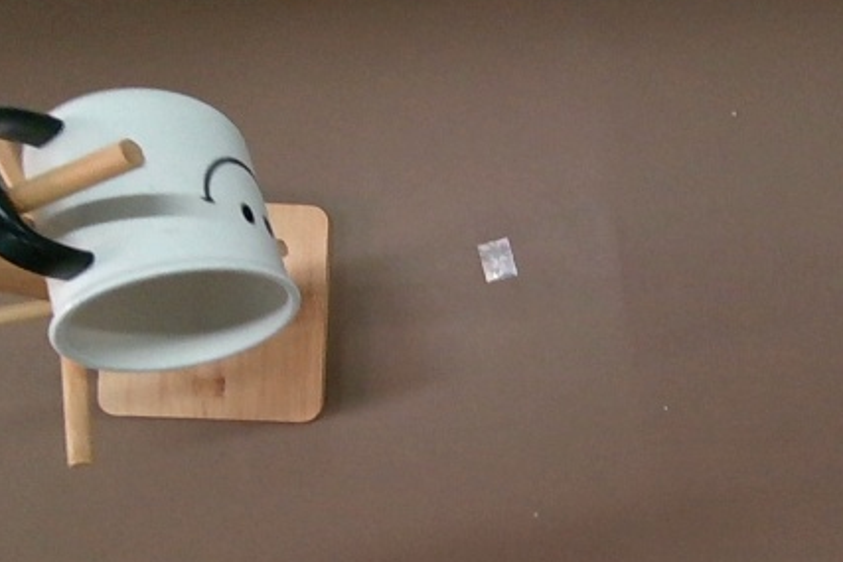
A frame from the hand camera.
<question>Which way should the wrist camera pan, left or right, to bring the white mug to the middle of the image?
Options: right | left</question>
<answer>left</answer>
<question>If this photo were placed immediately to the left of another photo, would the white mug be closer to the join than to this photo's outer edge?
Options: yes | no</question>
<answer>no</answer>
